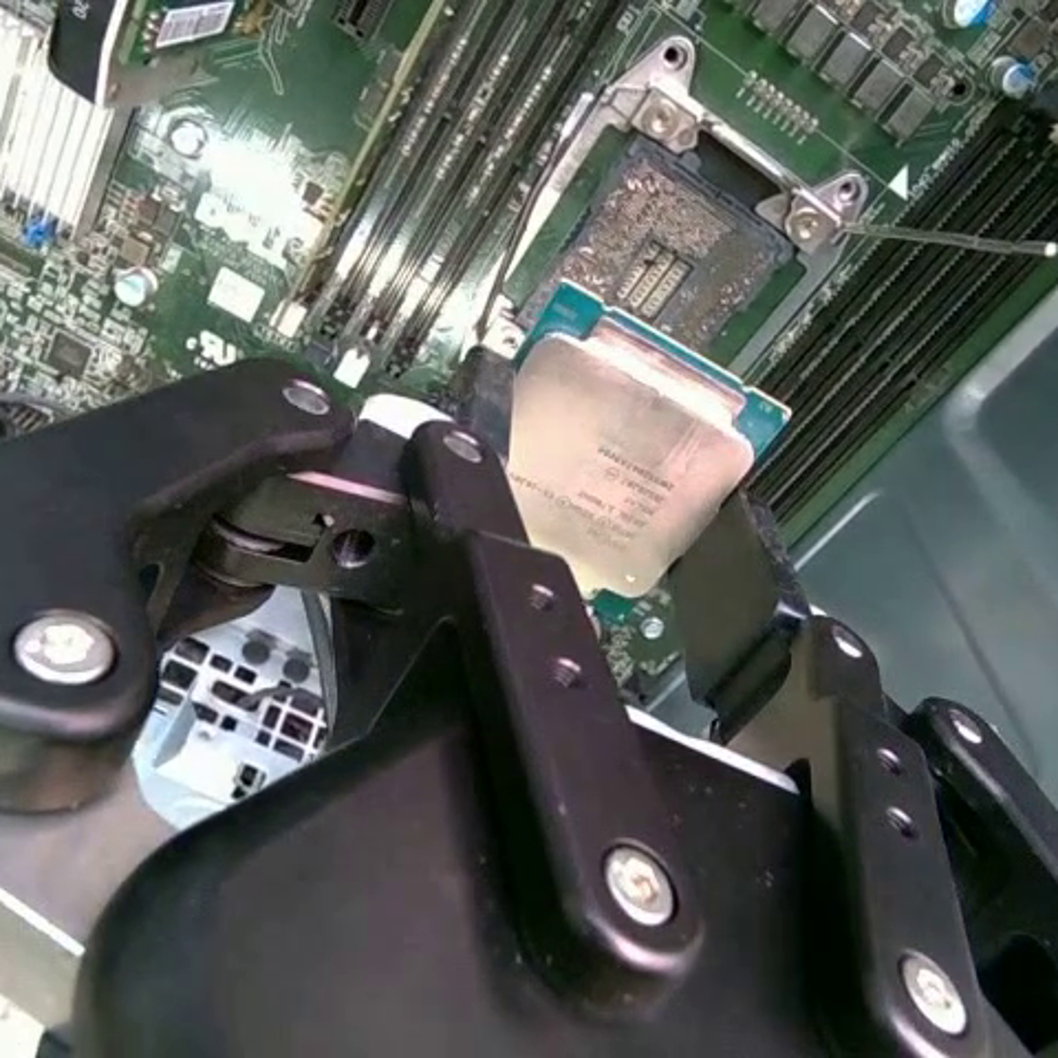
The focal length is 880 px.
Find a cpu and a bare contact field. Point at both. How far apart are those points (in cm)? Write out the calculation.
Cpu: at (631, 463), depth ≈ 14.7 cm
Bare contact field: at (660, 232), depth ≈ 22.8 cm
Offset in the image plane ≈ 6.8 cm
Depth offset = 22.8 - 14.7 = 8.1 cm
Total distance = sqrt(offset in the image plane^2 + depth offset^2) = sqrt(6.8^2 + 8.1^2) = 10.6 cm
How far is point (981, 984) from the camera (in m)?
0.094
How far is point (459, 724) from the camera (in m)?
0.077
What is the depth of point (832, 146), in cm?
21.7
